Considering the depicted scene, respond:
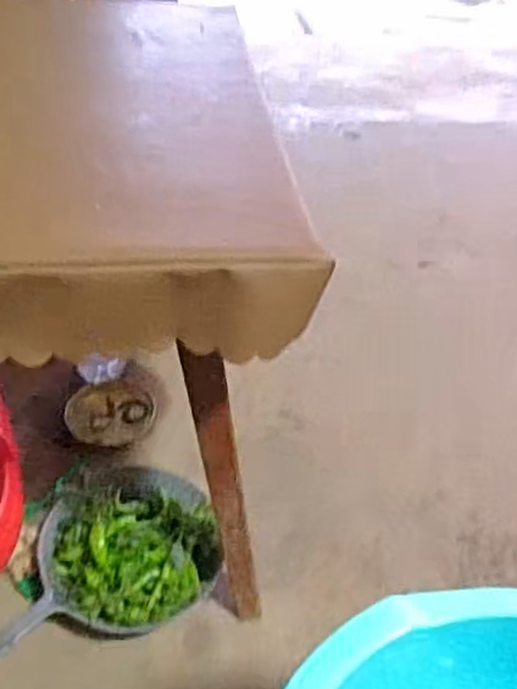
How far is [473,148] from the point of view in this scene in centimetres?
196.3

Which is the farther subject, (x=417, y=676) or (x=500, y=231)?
(x=500, y=231)

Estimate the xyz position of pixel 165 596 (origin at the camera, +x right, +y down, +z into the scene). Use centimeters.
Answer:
(-11.7, 31.6, 91.4)

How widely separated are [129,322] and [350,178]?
1324 millimetres

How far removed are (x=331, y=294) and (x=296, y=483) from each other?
0.465 metres

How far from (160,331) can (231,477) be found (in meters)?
0.286

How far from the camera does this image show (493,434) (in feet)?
4.036

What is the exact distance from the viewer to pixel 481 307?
1.482m

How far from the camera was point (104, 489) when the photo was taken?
38.84 inches

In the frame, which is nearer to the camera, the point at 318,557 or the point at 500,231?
the point at 318,557

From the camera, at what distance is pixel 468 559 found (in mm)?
1047

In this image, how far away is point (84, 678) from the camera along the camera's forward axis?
877 mm

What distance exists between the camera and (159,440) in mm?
1145

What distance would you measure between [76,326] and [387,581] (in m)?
0.637

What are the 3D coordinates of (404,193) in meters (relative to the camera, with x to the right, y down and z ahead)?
(0.367, -0.381, 1.751)

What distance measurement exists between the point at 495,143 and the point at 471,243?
536mm

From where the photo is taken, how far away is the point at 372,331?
1370 millimetres

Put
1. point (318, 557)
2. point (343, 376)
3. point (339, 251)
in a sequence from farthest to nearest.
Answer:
point (339, 251)
point (343, 376)
point (318, 557)

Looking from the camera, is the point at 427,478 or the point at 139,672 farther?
the point at 427,478

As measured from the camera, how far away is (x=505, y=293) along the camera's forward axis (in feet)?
4.958

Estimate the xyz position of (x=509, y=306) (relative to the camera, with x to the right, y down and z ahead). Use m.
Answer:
(0.528, -0.081, 1.483)

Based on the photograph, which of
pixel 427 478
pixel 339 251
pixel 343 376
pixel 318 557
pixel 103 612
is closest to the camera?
pixel 103 612

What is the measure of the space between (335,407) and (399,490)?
0.198 meters
